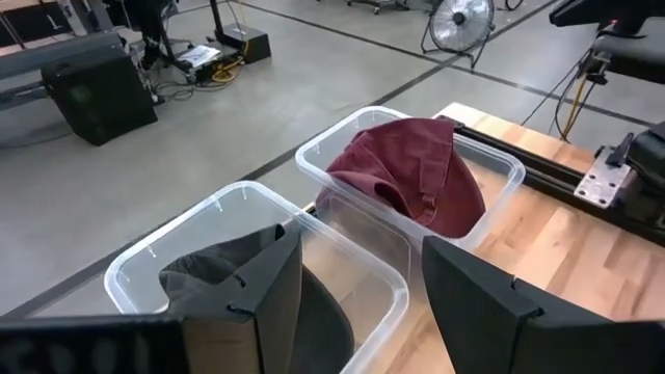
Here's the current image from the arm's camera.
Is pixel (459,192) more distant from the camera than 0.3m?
Yes.

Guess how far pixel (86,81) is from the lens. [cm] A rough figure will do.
210cm.

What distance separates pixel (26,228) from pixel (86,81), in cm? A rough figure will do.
95cm.

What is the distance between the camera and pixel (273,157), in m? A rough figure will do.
2.18m.

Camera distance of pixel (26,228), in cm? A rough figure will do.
180cm.

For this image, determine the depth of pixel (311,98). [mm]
2762mm.

